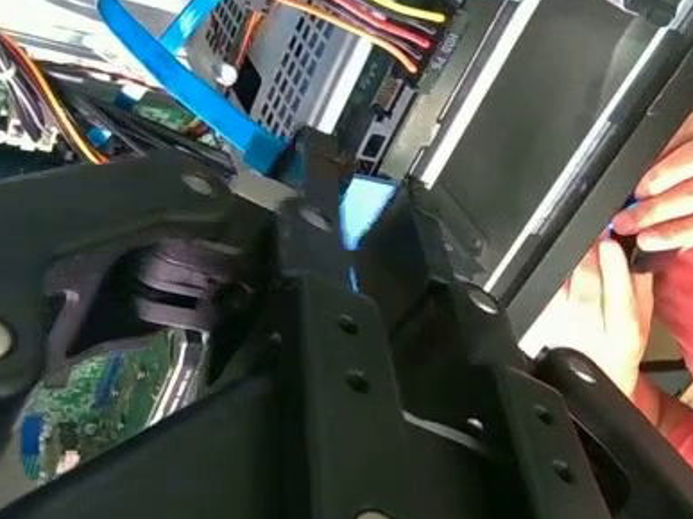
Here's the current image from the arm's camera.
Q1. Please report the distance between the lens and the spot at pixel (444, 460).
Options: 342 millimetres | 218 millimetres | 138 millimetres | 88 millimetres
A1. 88 millimetres

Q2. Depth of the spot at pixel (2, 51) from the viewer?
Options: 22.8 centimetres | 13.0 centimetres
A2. 22.8 centimetres

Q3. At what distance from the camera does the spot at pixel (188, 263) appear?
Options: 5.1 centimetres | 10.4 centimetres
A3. 10.4 centimetres

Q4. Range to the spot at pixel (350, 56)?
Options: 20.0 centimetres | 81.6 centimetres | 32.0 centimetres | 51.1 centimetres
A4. 20.0 centimetres

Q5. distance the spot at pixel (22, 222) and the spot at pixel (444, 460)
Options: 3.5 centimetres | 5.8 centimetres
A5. 5.8 centimetres

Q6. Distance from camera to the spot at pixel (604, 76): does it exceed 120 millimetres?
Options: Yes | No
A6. Yes

